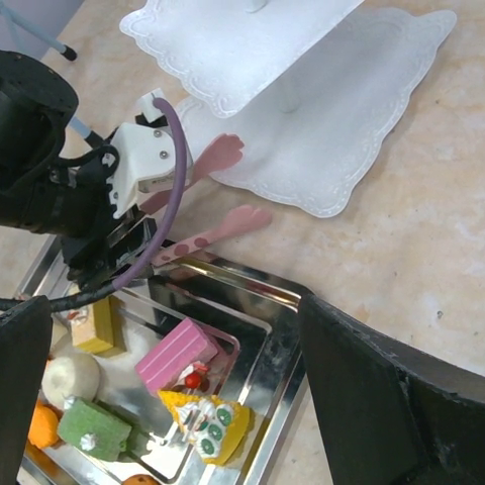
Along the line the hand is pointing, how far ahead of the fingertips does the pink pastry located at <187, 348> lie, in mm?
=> 92mm
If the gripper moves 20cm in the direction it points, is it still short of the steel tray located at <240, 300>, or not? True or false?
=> false
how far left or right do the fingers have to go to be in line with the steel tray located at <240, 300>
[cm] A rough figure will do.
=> right 5cm
